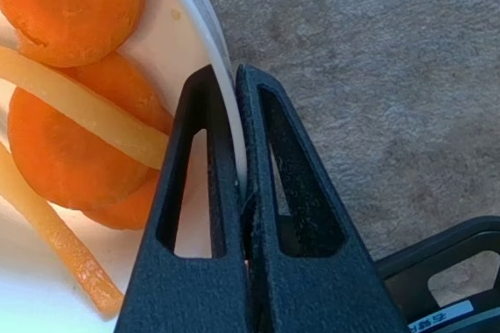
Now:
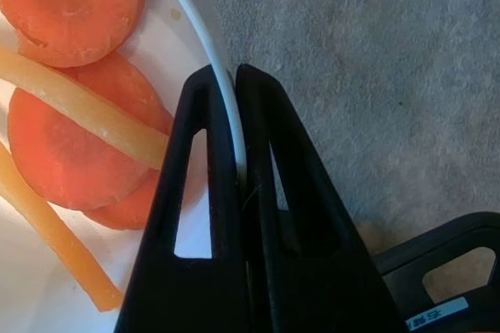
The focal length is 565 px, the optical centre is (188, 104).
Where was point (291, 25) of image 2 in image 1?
[492, 64]
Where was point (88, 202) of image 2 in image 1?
moved
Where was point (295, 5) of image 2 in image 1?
out of view
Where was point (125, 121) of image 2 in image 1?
moved
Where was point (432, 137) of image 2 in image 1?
out of view
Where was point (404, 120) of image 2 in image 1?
out of view
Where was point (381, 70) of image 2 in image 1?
out of view
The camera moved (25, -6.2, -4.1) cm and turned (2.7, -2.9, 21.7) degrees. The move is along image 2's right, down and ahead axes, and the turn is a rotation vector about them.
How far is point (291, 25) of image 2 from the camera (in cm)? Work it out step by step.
Same point in image 1: (492, 64)
Lens distortion: small
Without the rotation = (492, 64) rotated by (-2.7, 2.9, -21.7) degrees = (494, -28)
Parallax in x = 494 - 291 = 203 px
Pixels from centre = 494 - 188 = 306 px
Depth = (focal length · move right - pixels from centre · move ahead) / parallax = (565 · 25 - 306 · (-4.1)) / 203 = (14125 - (-1254.6)) / 203 = 15379.6 / 203 = 75.8 cm
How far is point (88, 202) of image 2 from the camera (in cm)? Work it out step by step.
Same point in image 1: it moved, so can't triangulate
Depth ≈ 14.1 cm
